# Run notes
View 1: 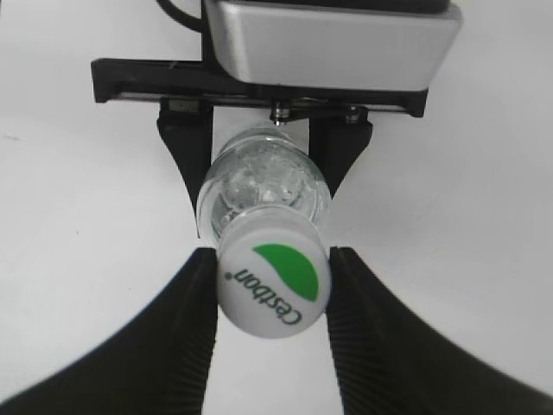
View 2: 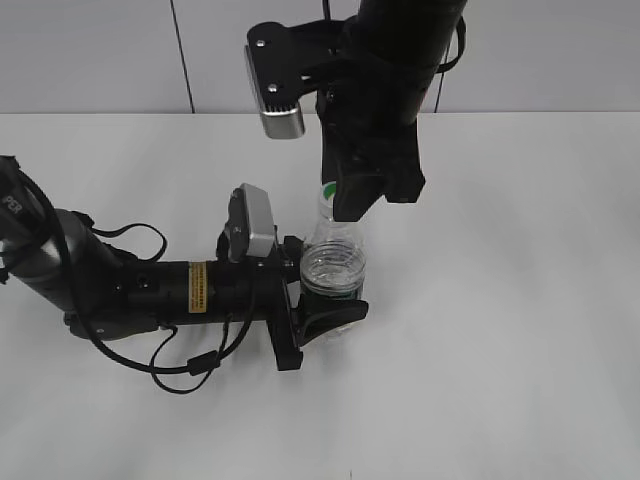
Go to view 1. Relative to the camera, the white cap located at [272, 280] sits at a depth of 11 cm.
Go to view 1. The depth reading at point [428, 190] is 30 cm.
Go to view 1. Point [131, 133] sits 27 cm from the camera.
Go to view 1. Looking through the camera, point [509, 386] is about 6 cm away.
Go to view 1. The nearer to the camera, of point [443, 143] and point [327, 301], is point [327, 301].
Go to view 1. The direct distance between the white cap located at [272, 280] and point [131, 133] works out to 20 cm.
